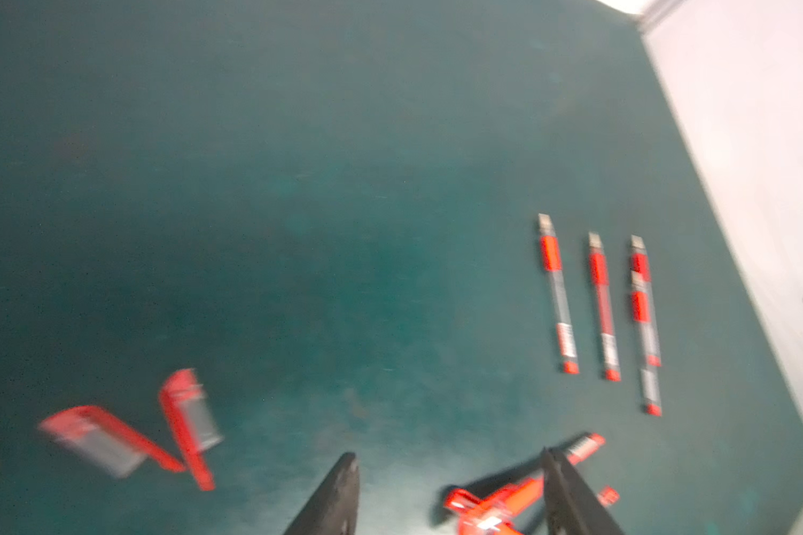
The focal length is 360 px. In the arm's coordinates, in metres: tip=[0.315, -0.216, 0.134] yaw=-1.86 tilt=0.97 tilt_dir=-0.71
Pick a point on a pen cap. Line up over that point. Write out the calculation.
Pen cap: pixel (72, 430)
Spot straight below the gripper: (333, 450)
Error right in the picture ≈ -0.107 m
Error up in the picture ≈ 0.010 m
Picture right, in the arm's axes = (cos(yaw), sin(yaw)) = (cos(-1.86), sin(-1.86)) = (-0.285, -0.958)
Picture up, in the arm's axes = (-sin(yaw), cos(yaw)) = (0.958, -0.285)
Move = error right × picture right + error up × picture up = -0.107 × (-0.285, -0.958) + 0.010 × (0.958, -0.285) = (0.040, 0.100) m
Target = tip + move = (0.315, -0.216) + (0.040, 0.100) = (0.355, -0.116) m
Distance to move = √(0.040² + 0.100²) = 0.108 m
Lined up to begin with (within 0.02 m)? 0.108 ≥ 0.02, so no
